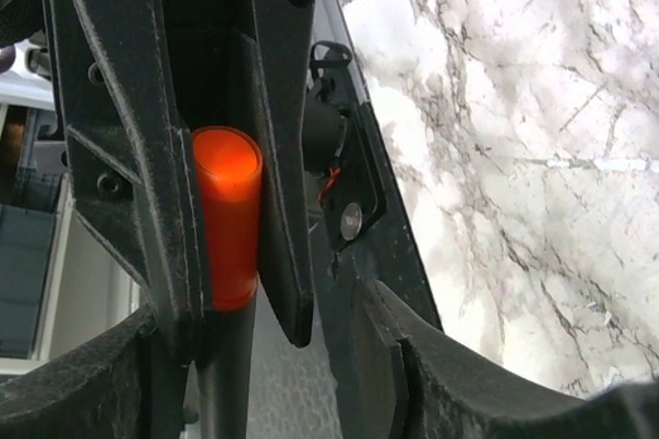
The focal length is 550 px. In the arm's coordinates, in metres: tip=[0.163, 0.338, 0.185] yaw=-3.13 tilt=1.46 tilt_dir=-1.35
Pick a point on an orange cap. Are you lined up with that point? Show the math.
Orange cap: at (227, 157)
Spot straight below the gripper: (275, 288)
Gap right in the picture ≈ 0.038 m (measured in the arm's xy plane; from this camera angle, the point appears left of the landing spot)
Gap up in the picture ≈ 0.011 m
Picture right, in the arm's axes = (cos(yaw), sin(yaw)) = (cos(-3.13), sin(-3.13)) = (-1.000, -0.012)
Picture up, in the arm's axes = (-sin(yaw), cos(yaw)) = (0.012, -1.000)
Move = gap right * picture right + gap up * picture up = 0.038 * (-1.000, -0.012) + 0.011 * (0.012, -1.000) = (-0.038, -0.011) m
Goal = tip + move = (0.163, 0.338) + (-0.038, -0.011) = (0.125, 0.327) m
Length of the move = sqrt((-0.038)^2 + (-0.011)^2) = 0.040 m
Lined up (within 0.02 m)? 0.040 >= 0.02, so no
